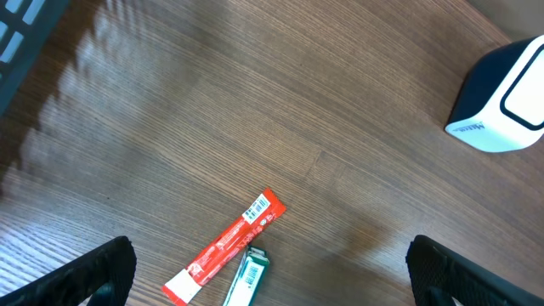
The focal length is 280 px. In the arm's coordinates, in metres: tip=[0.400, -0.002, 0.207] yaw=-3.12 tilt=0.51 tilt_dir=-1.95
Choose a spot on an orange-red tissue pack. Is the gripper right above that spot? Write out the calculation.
Orange-red tissue pack: pixel (182, 287)
Going straight down, the gripper lands at: (229, 185)
Gap right in the image ≈ -0.049 m
Gap up in the image ≈ -0.110 m
Image right, in the arm's axes = (cos(yaw), sin(yaw)) = (cos(-3.12), sin(-3.12)) = (-1.000, -0.022)
Image up, in the arm's axes = (-sin(yaw), cos(yaw)) = (0.022, -1.000)
Move = gap right × image right + gap up × image up = -0.049 × (-1.000, -0.022) + (-0.110) × (0.022, -1.000) = (0.047, 0.111) m
Target = tip + move = (0.400, -0.002) + (0.047, 0.111) = (0.447, 0.109) m
Distance to move = √(0.047² + 0.111²) = 0.121 m
Lined up (within 0.02 m)? 0.121 ≥ 0.02, so no
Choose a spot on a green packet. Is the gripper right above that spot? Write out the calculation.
Green packet: pixel (253, 263)
Going straight down, the gripper lands at: (229, 185)
Gap right in the image ≈ 0.023 m
Gap up in the image ≈ -0.077 m
Image right, in the arm's axes = (cos(yaw), sin(yaw)) = (cos(-3.12), sin(-3.12)) = (-1.000, -0.022)
Image up, in the arm's axes = (-sin(yaw), cos(yaw)) = (0.022, -1.000)
Move = gap right × image right + gap up × image up = 0.023 × (-1.000, -0.022) + (-0.077) × (0.022, -1.000) = (-0.025, 0.076) m
Target = tip + move = (0.400, -0.002) + (-0.025, 0.076) = (0.375, 0.074) m
Distance to move = √((-0.025)² + 0.076²) = 0.080 m
Lined up (within 0.02 m)? 0.080 ≥ 0.02, so no
